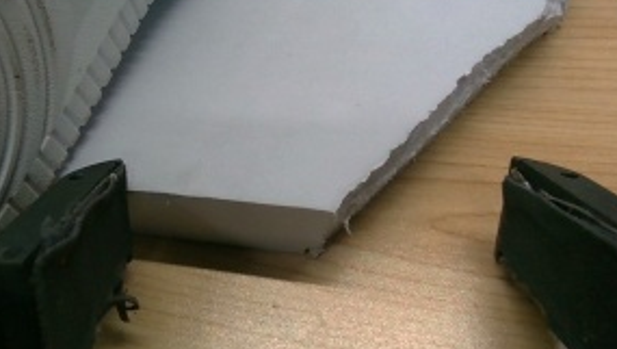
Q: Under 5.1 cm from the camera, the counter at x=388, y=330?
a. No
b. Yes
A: a
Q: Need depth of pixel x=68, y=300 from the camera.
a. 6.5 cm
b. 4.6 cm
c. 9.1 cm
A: a
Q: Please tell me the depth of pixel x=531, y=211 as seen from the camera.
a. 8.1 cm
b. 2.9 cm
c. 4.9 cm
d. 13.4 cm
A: a
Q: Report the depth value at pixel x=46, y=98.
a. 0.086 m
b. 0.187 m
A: a
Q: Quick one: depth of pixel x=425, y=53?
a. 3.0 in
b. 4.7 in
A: b
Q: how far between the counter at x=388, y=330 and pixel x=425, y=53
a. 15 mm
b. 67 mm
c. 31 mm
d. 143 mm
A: b
